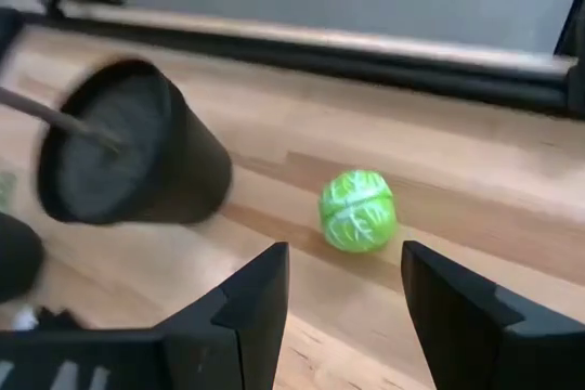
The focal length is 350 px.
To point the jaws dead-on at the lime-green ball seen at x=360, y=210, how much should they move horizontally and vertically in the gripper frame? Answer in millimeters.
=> The in-plane displacement from the gripper axis to the lime-green ball seen at x=360, y=210 amounts to 15 millimeters right and 28 millimeters down.
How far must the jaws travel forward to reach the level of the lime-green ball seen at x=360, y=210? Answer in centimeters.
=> Roughly 10.0 centimeters.
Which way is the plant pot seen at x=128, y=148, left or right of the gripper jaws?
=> I'm going with left.
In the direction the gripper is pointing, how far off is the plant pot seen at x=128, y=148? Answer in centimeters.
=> About 13.7 centimeters along the axis.
